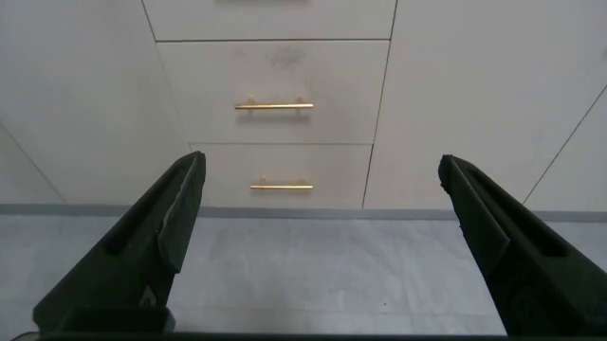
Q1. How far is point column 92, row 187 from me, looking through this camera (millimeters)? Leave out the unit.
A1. 797

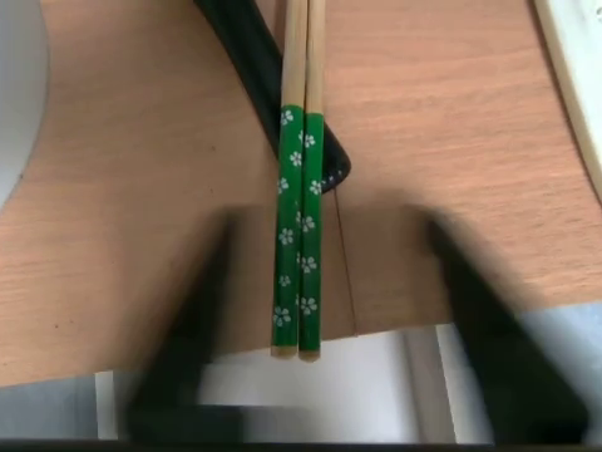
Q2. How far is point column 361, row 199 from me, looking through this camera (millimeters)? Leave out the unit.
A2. 152

